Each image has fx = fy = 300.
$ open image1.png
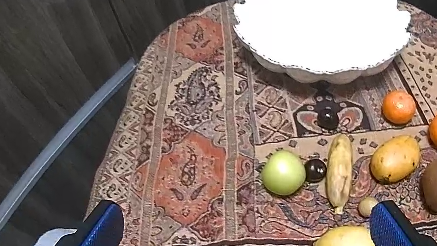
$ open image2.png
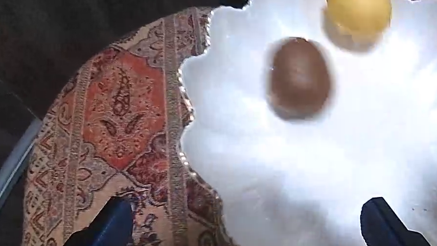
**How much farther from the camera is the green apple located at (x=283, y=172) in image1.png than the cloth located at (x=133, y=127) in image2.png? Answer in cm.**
4.2 cm.

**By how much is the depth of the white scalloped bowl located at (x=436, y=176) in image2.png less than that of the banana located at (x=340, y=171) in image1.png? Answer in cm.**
10.0 cm.

